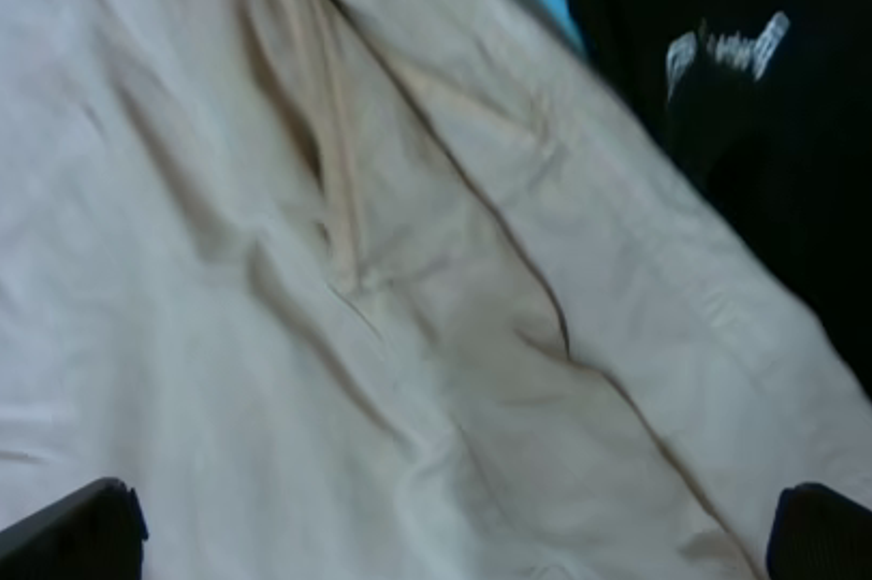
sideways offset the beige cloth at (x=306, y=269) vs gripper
Left 4.3 cm
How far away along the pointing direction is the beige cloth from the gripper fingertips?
About 10.7 cm
